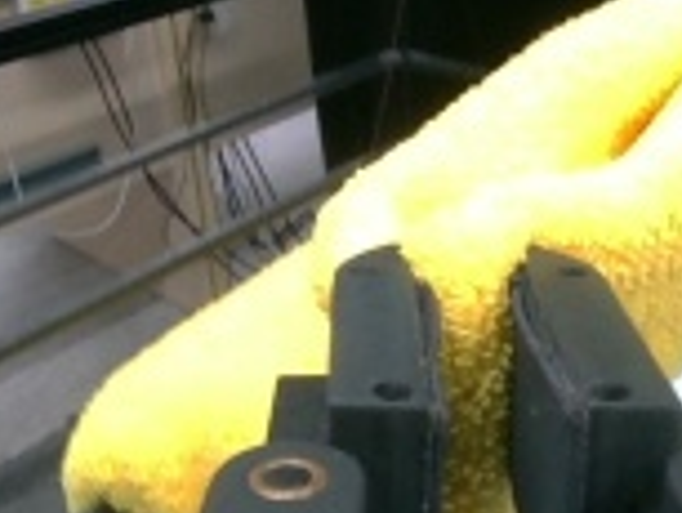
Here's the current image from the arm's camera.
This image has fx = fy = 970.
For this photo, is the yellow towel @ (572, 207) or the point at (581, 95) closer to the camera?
the yellow towel @ (572, 207)

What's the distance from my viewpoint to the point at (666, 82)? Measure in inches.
6.0 in

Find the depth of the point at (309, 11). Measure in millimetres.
1510 mm

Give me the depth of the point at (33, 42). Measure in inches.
41.2 in

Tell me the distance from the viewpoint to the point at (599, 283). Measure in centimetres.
9.6 cm

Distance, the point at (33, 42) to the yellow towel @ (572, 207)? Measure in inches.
40.5 in

